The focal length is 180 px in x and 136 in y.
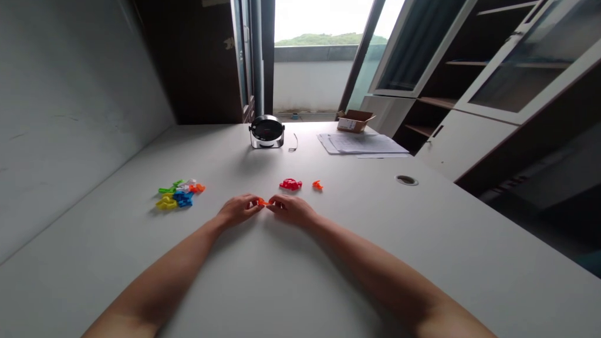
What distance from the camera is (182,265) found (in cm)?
30.5

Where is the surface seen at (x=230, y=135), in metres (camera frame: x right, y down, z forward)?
(-0.373, -0.237, 0.920)

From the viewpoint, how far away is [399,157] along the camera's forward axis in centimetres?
87.1

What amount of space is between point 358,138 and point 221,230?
33.71 inches

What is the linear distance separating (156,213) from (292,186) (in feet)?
1.369

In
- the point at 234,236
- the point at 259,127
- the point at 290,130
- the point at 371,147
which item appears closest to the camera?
the point at 234,236

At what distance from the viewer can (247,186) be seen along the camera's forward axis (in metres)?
0.583

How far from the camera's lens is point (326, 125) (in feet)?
3.717

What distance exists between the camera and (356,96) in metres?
2.203

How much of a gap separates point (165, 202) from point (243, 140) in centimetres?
53.5

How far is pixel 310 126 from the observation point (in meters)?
1.115

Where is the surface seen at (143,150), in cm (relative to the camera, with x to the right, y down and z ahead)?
(-71.4, -11.1, 70.1)

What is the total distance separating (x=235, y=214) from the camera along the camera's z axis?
1.408 ft

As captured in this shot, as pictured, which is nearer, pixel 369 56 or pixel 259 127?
pixel 259 127

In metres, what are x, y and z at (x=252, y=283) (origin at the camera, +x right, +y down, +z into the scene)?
(-0.093, 0.293, 0.350)

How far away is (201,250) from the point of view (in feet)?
1.142

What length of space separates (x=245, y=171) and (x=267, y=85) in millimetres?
1715

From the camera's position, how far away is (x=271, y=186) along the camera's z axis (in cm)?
59.8

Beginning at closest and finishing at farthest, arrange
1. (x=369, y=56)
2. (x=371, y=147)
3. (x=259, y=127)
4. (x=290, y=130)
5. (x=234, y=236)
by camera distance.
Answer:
(x=234, y=236) → (x=259, y=127) → (x=371, y=147) → (x=290, y=130) → (x=369, y=56)

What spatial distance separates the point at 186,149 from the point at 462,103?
6.321ft

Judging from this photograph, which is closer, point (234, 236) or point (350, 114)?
point (234, 236)

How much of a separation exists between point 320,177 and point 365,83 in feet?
6.340
